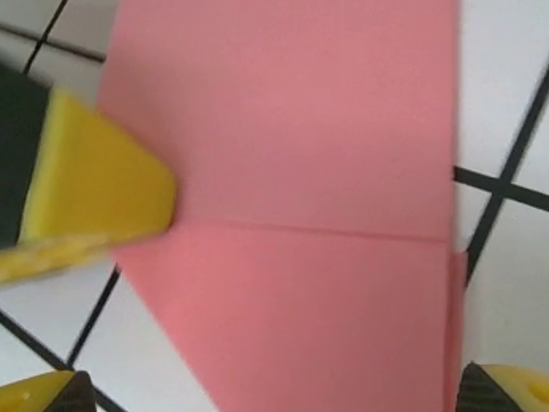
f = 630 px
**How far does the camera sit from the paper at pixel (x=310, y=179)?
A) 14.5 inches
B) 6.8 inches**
B)

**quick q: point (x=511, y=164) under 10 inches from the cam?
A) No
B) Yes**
B)

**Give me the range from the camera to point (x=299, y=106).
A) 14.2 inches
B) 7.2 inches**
B)

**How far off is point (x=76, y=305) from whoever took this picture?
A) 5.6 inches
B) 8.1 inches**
B)

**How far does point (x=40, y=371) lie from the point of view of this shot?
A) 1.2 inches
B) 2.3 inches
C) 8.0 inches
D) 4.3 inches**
C)

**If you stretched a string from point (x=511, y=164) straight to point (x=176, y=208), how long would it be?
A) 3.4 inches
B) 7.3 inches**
A)

